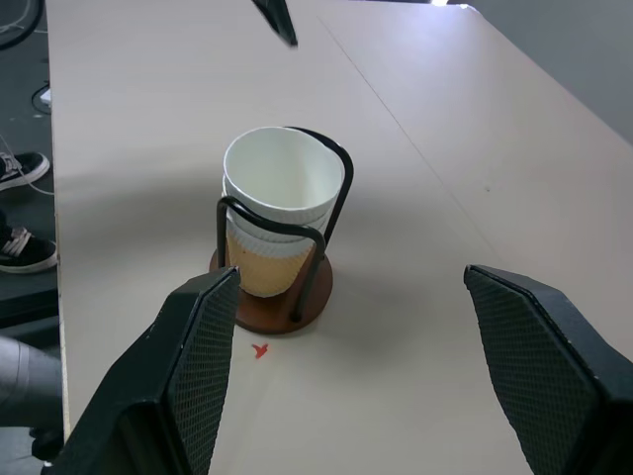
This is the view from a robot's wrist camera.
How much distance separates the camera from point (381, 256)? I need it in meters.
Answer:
Looks like 0.371m.
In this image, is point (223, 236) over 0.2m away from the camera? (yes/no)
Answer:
yes
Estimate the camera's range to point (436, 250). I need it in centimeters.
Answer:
Roughly 39.2cm.
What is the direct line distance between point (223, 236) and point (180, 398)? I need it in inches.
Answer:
Close to 8.0in.
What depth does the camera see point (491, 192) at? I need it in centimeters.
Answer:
Around 46.5cm.
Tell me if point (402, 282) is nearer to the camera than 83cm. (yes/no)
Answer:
yes
